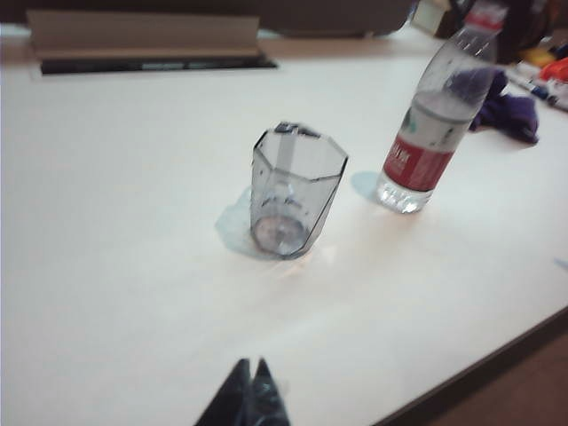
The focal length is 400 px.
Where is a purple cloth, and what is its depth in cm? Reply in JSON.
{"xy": [511, 114], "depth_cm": 67.7}
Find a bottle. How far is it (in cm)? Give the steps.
Pixel: (454, 84)
Endpoints: (416, 91), (472, 119)
Span in pixels = sqrt((472 - 416)**2 + (119 - 91)**2) = 63 px
Actual span ~ 6.1 cm
Distance = focal length * actual span / span in pixels = 400 * 6.1 / 63 = 38.7 cm
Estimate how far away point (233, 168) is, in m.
0.48
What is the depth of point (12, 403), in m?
0.25
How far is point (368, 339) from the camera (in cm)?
33.6
